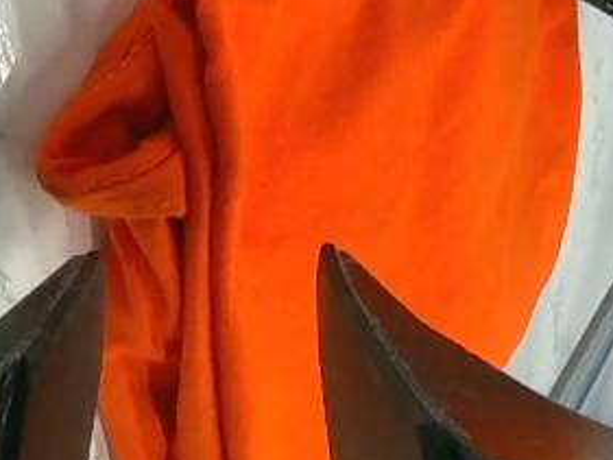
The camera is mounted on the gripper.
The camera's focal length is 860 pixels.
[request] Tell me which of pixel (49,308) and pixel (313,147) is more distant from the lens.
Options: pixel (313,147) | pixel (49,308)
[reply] pixel (313,147)
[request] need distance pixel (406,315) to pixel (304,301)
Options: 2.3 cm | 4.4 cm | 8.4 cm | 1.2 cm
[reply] 8.4 cm
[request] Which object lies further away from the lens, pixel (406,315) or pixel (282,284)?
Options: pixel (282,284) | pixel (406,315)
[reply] pixel (282,284)
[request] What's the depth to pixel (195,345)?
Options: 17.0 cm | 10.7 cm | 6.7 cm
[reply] 17.0 cm
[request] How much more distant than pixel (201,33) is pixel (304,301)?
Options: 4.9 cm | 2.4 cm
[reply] 4.9 cm
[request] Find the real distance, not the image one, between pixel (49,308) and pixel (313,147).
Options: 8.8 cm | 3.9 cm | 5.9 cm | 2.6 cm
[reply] 8.8 cm
